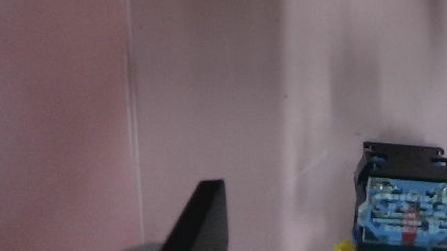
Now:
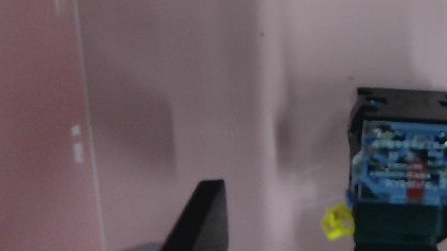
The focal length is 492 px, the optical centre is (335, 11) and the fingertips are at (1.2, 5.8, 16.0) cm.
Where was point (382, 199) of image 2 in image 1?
[381, 241]
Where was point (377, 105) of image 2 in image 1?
[380, 162]
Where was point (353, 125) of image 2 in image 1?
[359, 177]
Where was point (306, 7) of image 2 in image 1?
[323, 75]
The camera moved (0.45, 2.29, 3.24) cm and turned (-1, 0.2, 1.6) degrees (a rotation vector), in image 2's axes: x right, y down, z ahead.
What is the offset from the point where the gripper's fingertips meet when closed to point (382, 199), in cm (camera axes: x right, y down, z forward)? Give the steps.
In image 1: (381, 241)
Lens distortion: small
Without the rotation = (381, 241) rotated by (1, -0.2, -1.6) degrees = (385, 229)
Disparity in y = 229 - 199 = 30 px
Pixels from centre = 229 - 11 = 218 px
Depth = (focal length * move down - pixels from centre * move ahead) / disparity = (492 * 2.29 - 218 * 3.24) / 30 = (1126.68 - 706.32) / 30 = 420.36 / 30 = 14.0 cm
Right of the camera = (x - centre x) * depth / focal length = (382 - 335) * 14.0 / 492 = 1.3 cm
Down from the camera = (y - centre y) * depth / focal length = (199 - 11) * 14.0 / 492 = 5.3 cm
Offset = (right, down, depth) - fingertips = (1.3, 5.3, 14.0) - (1.2, 5.8, 16.0) = (0.1, -0.5, -2.0) cm
Between the fingers? yes
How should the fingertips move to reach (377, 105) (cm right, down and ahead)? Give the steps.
In image 1: (380, 162)
Lens distortion: small
Without the rotation = (380, 162) rotated by (1, -0.2, -1.6) degrees = (382, 151)
Disparity in y = 151 - 105 = 46 px
Pixels from centre = 151 - 11 = 140 px
Depth = (focal length * move down - pixels from centre * move ahead) / disparity = (492 * 2.29 - 140 * 3.24) / 46 = (1126.68 - 453.6) / 46 = 673.08 / 46 = 14.6 cm
Right of the camera = (x - centre x) * depth / focal length = (377 - 335) * 14.6 / 492 = 1.2 cm
Down from the camera = (y - centre y) * depth / focal length = (105 - 11) * 14.6 / 492 = 2.8 cm
Offset = (right, down, depth) - fingertips = (1.2, 2.8, 14.6) - (1.2, 5.8, 16.0) = (0.0, -3.0, -1.4) cm
Between the fingers? no
